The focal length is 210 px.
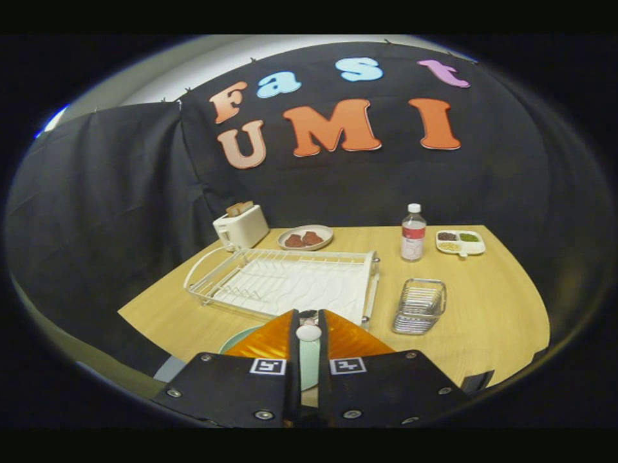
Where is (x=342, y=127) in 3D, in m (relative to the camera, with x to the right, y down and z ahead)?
(0.117, -0.415, 0.646)

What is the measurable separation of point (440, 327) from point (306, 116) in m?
0.815

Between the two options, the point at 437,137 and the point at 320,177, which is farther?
the point at 320,177

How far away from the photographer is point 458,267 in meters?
0.434

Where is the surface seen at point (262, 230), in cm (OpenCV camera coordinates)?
(-18.2, -0.5, 82.4)

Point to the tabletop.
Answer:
(484, 316)

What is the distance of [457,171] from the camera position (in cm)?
56.5

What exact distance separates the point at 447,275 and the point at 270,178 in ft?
2.434

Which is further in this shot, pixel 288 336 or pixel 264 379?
pixel 288 336

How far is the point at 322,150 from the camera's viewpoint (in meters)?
0.708

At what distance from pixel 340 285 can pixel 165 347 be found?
453 mm

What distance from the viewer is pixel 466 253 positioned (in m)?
0.459

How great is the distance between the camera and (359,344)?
0.087 metres

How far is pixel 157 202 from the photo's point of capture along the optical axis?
83.9cm

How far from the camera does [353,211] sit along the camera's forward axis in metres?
0.771

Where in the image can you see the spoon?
[308, 332]

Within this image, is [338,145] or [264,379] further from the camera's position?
[338,145]

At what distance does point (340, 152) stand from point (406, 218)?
1.247ft

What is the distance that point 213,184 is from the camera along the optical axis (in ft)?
3.166
